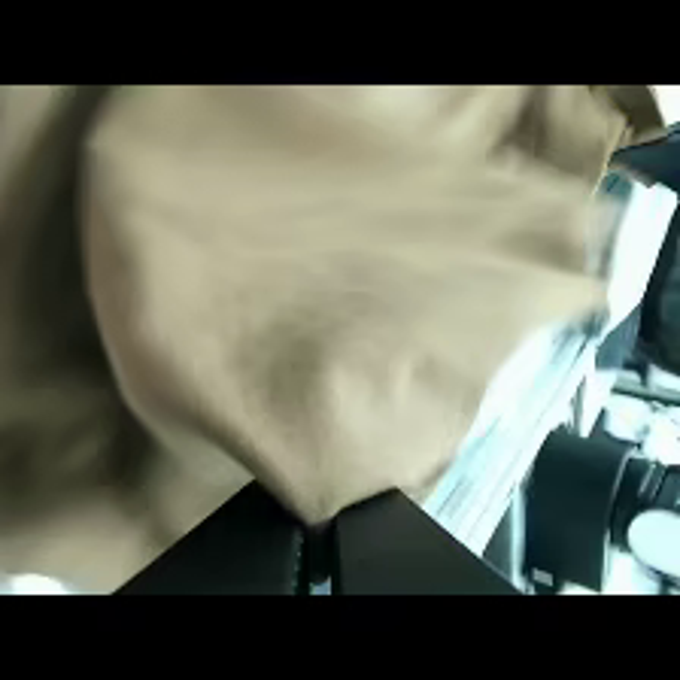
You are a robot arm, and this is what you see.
Point column 620, row 502 further away than point column 614, row 229? Yes or no?
No.
From this vantage point, how far off is point column 557, row 380? Tell me briefly.
73.5 cm from the camera.
Please report the distance between the lens and point column 635, row 478. Tell me briefly.
That's 62.1 cm.
how far away is point column 635, row 550 from the camera in this shot
Tell me briefly.
Depth: 61.1 cm.
Say the depth of point column 541, row 502. Tell me briefly.
Point column 541, row 502 sits about 64.5 cm away.
distance from camera to point column 517, row 423? Tell me briefly.
Around 65.3 cm.
